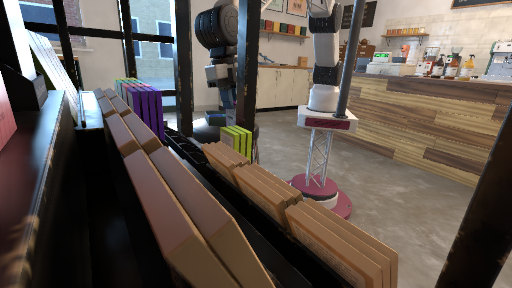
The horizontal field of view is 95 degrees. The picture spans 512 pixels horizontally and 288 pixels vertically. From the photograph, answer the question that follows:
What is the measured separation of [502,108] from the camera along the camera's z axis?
1909 mm

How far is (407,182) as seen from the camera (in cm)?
215.9

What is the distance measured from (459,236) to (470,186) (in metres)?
2.619

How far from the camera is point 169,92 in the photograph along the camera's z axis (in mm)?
811

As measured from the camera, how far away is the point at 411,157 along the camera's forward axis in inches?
98.95

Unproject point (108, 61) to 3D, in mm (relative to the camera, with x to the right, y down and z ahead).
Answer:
(-2176, -1217, 3485)

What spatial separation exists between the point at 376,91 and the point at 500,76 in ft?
6.967

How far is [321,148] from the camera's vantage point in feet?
9.530

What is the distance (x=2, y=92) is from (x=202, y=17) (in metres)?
0.495

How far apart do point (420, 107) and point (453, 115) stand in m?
0.281

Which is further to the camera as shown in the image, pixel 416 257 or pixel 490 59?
pixel 490 59

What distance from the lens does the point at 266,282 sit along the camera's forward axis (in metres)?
0.096

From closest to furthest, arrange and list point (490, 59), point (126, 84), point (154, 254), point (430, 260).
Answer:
1. point (154, 254)
2. point (126, 84)
3. point (430, 260)
4. point (490, 59)

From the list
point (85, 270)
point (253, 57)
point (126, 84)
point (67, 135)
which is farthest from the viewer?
point (126, 84)

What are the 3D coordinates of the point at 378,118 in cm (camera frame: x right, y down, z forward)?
(142.0, -29.6, 273.9)

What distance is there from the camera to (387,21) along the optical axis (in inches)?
191.16

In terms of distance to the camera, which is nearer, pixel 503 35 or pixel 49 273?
pixel 49 273

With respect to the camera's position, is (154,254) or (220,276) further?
(154,254)

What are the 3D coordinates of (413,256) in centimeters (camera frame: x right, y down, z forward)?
(87.1, 62.2, 130.7)

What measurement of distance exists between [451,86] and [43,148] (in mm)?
2822

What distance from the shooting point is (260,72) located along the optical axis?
434.3 cm

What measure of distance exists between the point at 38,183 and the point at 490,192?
31.2 centimetres

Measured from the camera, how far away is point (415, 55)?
4544 millimetres
